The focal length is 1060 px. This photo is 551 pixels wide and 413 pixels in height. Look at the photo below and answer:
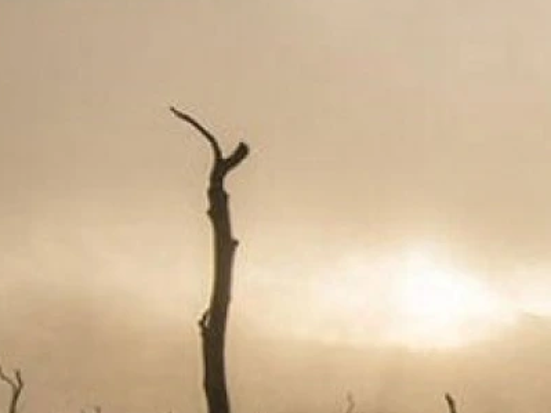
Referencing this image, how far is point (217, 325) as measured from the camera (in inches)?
353

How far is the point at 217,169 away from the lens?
29.9 feet

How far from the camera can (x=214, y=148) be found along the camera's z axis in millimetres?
9068

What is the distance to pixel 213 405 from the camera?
29.4 feet

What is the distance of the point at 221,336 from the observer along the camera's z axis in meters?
9.00
